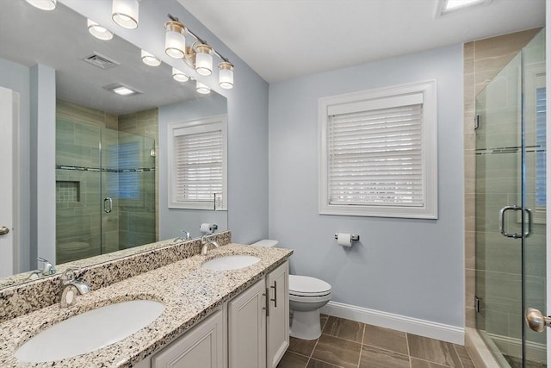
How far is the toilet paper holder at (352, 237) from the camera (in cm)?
240.4
